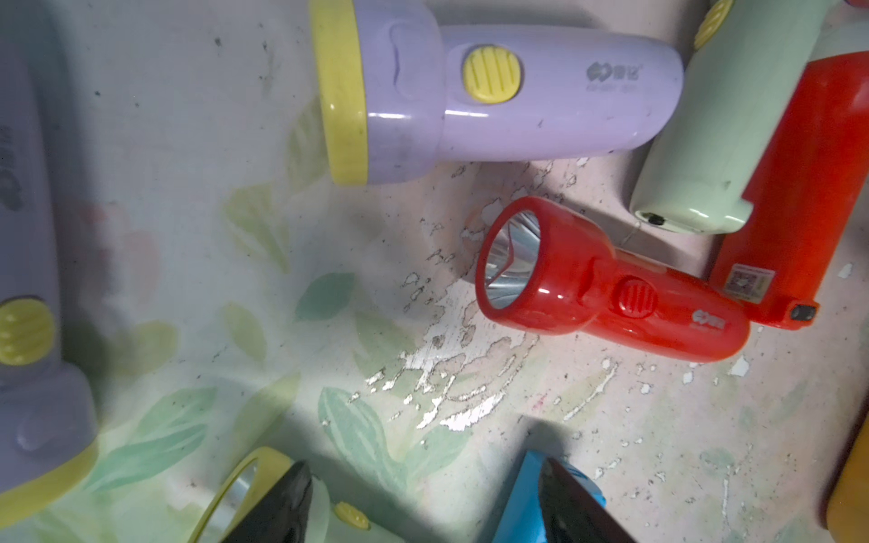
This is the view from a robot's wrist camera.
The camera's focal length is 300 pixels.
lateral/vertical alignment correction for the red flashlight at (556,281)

right 0.042 m; up 0.047 m

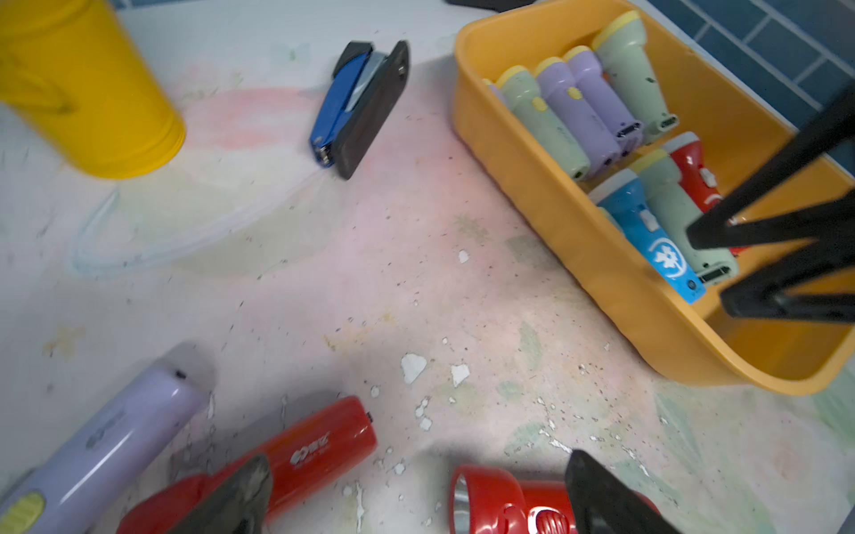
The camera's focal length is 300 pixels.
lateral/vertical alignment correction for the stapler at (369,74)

left 0.047 m; up 0.128 m

